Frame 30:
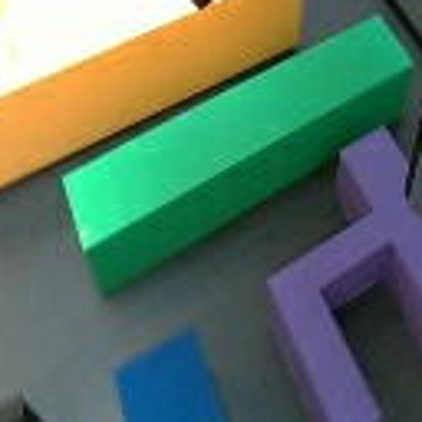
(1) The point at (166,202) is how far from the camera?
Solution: 0.263 m
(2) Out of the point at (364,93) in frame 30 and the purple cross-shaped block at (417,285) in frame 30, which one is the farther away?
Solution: the point at (364,93) in frame 30
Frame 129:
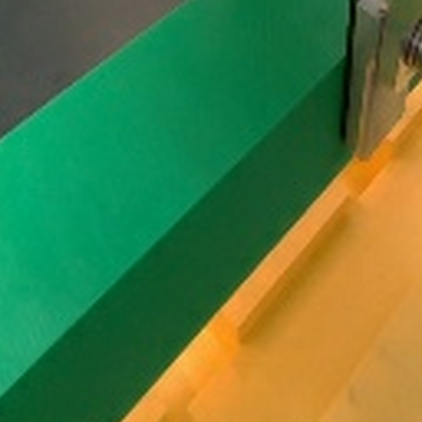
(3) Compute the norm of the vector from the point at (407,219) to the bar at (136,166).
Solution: 0.159 m
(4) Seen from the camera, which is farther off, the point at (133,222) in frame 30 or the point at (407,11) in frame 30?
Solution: the point at (407,11) in frame 30
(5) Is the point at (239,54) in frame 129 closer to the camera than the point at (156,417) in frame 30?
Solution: yep
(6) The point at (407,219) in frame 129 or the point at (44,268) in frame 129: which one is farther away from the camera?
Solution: the point at (407,219) in frame 129
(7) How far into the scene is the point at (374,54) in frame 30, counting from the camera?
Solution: 0.294 m
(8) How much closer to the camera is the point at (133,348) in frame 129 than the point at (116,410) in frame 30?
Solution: 0.155 m
